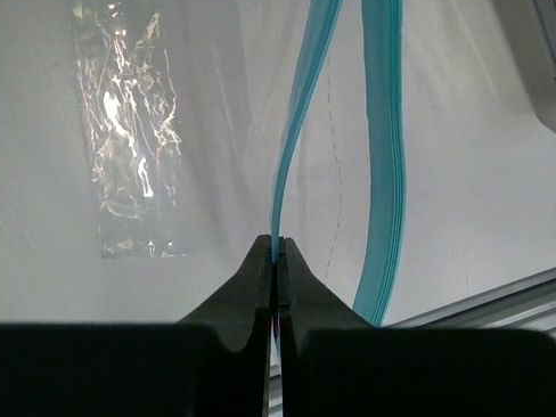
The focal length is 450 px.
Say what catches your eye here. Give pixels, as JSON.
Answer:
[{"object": "zipper", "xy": [305, 105]}]

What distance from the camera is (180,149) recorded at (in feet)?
0.979

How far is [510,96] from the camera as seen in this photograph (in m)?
0.325

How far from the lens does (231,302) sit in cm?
8.9

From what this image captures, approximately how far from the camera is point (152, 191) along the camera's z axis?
0.309 meters

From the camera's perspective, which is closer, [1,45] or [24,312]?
[1,45]

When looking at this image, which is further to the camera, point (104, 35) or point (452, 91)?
point (452, 91)

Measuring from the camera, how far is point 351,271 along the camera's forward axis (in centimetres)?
37.6

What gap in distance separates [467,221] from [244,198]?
0.633ft

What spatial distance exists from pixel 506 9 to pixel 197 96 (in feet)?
0.713

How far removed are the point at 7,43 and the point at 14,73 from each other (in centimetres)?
1.7

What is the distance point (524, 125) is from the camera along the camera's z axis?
340 millimetres

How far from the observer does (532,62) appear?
1.033ft

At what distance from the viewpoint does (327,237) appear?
35.5cm

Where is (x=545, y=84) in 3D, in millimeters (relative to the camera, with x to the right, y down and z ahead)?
(202, -93, 326)

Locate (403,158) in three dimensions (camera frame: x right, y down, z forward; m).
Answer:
(0.095, -0.038, 0.332)

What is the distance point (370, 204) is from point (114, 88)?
203 mm

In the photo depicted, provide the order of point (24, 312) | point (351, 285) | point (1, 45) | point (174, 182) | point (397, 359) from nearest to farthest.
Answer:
point (397, 359), point (1, 45), point (174, 182), point (24, 312), point (351, 285)
